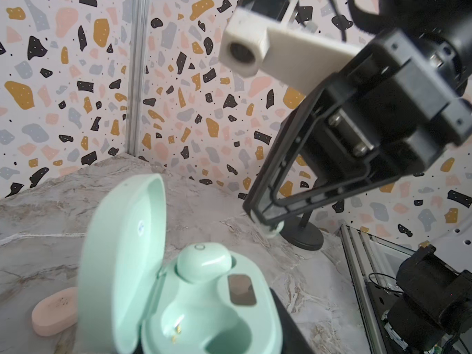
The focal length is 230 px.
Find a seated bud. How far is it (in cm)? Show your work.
Location: (203, 262)
Edge pixels: (175, 264), (232, 261)
Size in the image = sqrt((232 - 175)^2 + (264 - 261)^2) = 57 px
True size ≈ 2.2 cm
Distance from the camera = focal length * true size / size in the image = 230 * 2.2 / 57 = 8.9 cm
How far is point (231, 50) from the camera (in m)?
0.167
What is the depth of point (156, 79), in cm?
74.4
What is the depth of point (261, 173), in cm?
15.7
